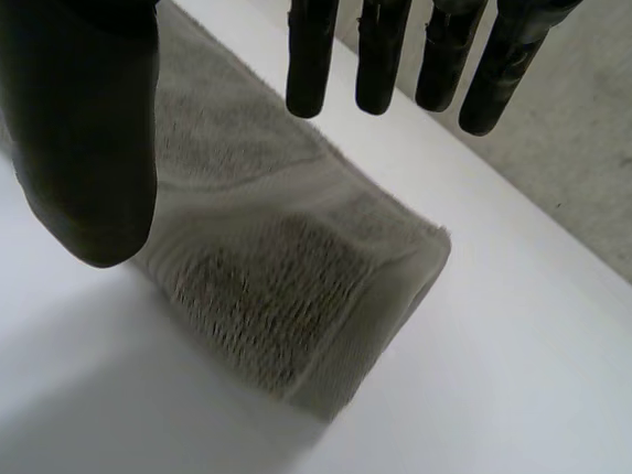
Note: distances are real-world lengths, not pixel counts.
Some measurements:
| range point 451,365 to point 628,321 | 29.2 centimetres |
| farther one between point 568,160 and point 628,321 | point 568,160 |
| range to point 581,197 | 55.6 centimetres |
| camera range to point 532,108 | 55.6 centimetres |
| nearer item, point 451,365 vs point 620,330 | point 451,365 |
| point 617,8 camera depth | 48.5 centimetres |
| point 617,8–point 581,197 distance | 21.9 centimetres |
